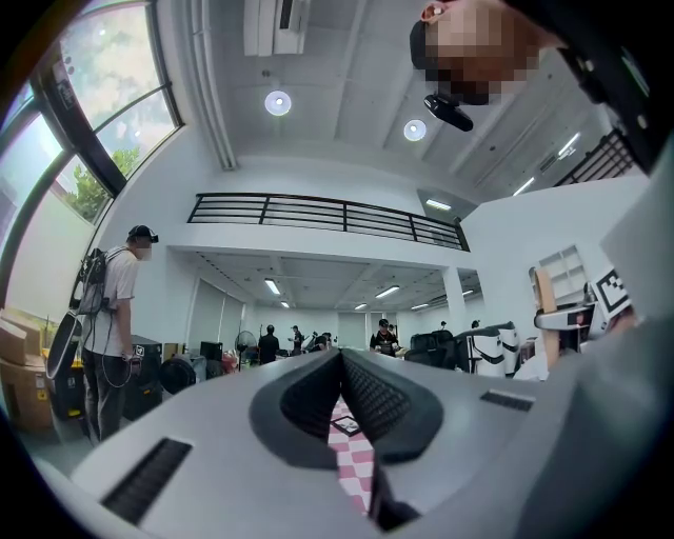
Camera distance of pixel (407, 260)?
Roughly 2.66 m.
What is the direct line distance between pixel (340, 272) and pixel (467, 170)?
Roughly 6.07 m.
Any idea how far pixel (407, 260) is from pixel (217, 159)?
Roughly 4.86 m.
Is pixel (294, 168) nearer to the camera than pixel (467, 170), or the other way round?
Pixel (294, 168).
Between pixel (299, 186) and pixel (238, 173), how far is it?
Roughly 1.65 m.
